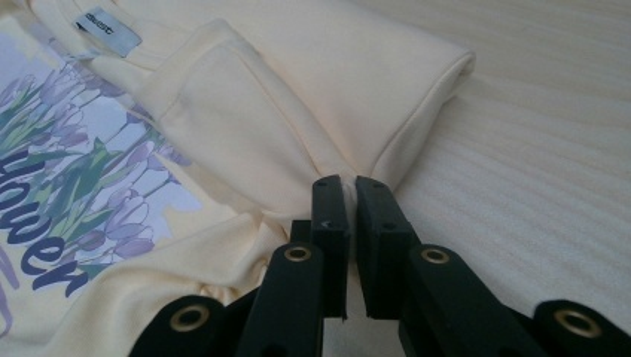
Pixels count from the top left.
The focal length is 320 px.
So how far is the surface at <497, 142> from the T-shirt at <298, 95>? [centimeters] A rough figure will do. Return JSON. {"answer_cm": 8}
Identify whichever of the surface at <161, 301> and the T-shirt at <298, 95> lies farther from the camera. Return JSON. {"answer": "T-shirt at <298, 95>"}
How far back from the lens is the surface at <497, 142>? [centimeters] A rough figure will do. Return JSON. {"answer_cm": 13}
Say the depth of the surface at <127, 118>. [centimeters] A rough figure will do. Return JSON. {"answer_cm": 17}
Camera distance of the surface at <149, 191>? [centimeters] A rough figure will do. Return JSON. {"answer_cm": 13}
